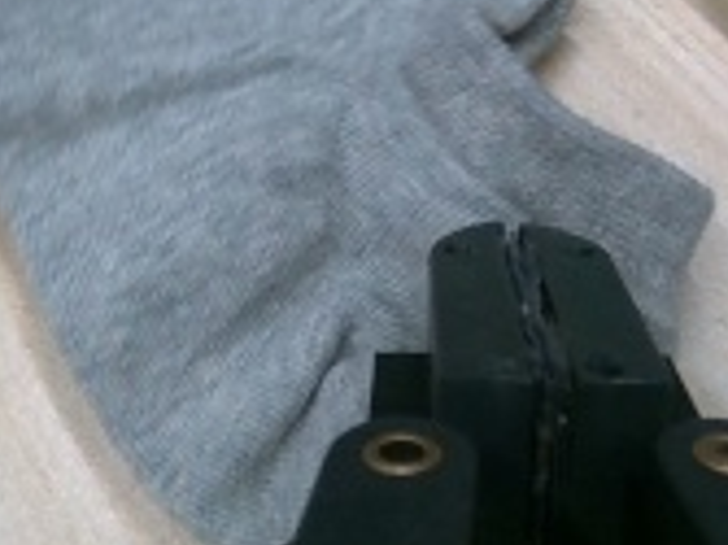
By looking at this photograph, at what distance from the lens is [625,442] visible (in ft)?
0.232

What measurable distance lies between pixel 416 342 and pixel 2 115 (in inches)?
2.39

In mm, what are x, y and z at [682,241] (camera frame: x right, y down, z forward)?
(34, -3, 99)

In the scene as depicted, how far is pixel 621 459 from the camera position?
0.071 m

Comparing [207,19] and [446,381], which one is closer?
[446,381]

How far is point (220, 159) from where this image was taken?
11.2cm

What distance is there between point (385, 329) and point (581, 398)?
0.034 m

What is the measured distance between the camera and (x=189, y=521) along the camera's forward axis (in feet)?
0.319

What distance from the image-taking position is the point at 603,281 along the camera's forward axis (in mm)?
84

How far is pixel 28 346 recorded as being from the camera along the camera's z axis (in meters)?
0.128

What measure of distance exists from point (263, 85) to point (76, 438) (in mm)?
50

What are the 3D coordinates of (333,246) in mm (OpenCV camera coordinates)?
(-3, -3, 107)

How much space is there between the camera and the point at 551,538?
7.4 cm

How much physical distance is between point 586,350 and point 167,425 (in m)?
0.047

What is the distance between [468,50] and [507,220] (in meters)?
0.024

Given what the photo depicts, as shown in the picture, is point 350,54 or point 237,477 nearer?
point 237,477

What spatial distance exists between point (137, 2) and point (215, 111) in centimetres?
2.5

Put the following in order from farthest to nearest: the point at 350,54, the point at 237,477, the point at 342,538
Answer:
the point at 350,54 > the point at 237,477 > the point at 342,538

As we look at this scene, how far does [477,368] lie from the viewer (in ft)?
0.242

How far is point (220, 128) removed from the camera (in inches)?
4.56

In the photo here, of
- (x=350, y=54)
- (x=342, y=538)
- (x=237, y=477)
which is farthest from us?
(x=350, y=54)

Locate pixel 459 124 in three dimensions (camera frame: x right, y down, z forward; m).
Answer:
(0.011, -0.017, 0.109)
